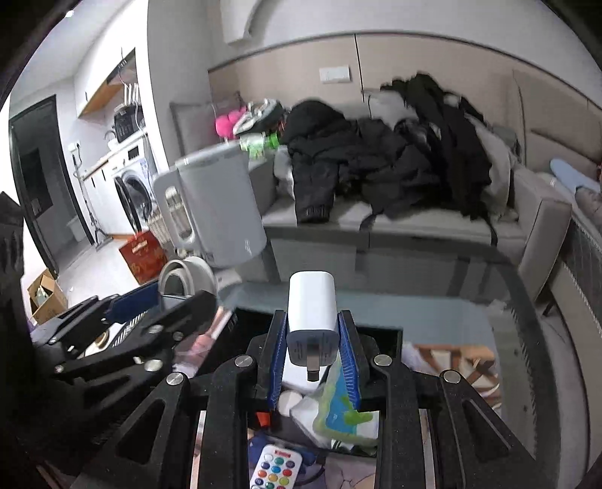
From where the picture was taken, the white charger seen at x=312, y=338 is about 10 cm away.
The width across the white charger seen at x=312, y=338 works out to 2 cm.
